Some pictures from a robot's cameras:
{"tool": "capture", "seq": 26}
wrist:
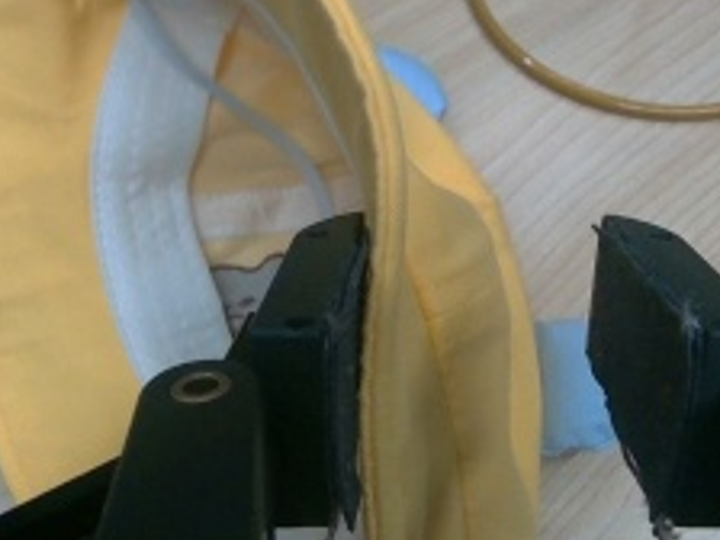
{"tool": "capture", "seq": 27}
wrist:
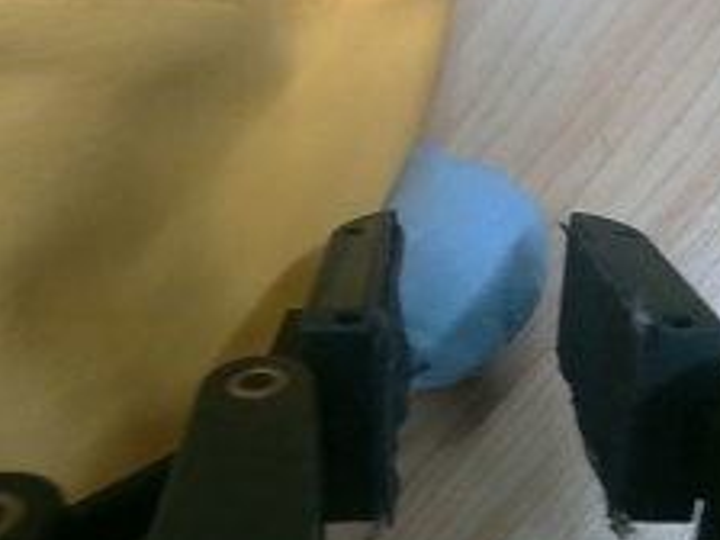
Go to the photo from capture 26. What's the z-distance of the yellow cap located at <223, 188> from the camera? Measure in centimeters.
23.8
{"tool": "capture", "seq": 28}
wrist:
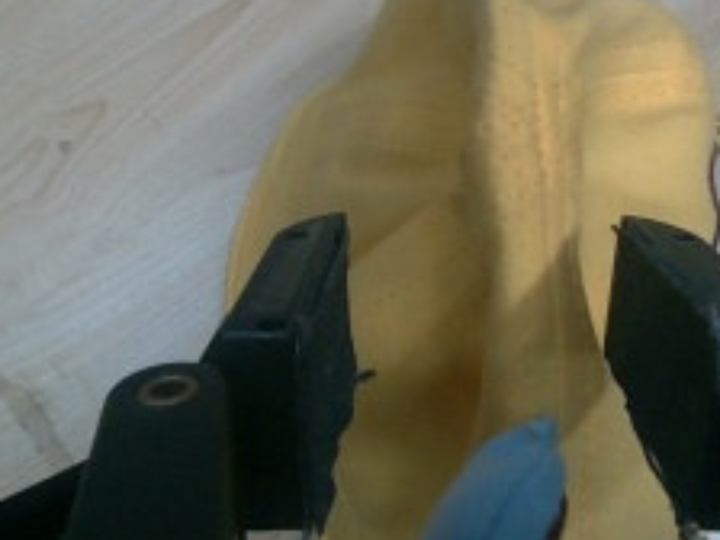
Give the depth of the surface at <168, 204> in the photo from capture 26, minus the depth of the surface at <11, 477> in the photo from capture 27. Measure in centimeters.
16.9
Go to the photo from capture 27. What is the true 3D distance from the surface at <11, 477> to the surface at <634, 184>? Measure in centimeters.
11.2
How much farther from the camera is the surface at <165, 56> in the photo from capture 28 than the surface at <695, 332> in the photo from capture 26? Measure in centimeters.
19.6
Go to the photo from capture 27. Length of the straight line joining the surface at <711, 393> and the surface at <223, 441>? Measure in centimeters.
5.1
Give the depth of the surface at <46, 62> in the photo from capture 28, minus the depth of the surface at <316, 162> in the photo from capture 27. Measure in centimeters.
15.1
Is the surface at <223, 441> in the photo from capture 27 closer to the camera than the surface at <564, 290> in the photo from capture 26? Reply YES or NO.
YES
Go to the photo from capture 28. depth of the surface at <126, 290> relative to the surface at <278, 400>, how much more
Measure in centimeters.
17.3
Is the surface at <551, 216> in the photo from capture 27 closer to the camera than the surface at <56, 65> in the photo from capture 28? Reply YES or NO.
YES
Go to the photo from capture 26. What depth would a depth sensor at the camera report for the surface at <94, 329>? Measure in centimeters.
22.6
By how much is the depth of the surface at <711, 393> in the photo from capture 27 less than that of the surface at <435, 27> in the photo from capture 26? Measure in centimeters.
20.7
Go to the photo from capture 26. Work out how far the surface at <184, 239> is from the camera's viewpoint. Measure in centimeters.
23.2
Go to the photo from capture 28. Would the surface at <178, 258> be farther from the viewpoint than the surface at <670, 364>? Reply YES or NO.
YES
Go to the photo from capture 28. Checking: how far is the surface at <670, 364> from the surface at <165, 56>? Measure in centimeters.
23.5
